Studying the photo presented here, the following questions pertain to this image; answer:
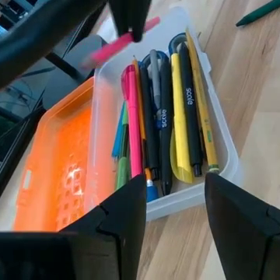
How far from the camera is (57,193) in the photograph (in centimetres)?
32.3

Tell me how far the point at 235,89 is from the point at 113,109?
148 mm

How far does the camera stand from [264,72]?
206 mm

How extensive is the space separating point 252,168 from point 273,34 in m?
0.128

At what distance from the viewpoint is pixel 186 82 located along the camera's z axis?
0.233 m

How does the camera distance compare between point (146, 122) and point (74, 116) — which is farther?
point (74, 116)

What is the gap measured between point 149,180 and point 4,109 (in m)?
2.957

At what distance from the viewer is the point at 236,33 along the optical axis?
0.249 meters

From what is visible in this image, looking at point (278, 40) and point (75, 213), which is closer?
point (278, 40)

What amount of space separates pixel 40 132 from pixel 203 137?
0.268 m

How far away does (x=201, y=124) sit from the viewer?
21.0cm

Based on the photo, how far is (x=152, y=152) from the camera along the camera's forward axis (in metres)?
0.222

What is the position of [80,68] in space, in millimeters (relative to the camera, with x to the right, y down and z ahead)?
(-94, -114, 405)

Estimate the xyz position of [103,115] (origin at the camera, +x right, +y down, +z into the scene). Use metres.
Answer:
(-0.041, -0.028, 0.290)

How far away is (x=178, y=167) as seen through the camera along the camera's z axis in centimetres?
20.3

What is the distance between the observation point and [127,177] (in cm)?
23.3

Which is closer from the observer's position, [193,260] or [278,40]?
[193,260]
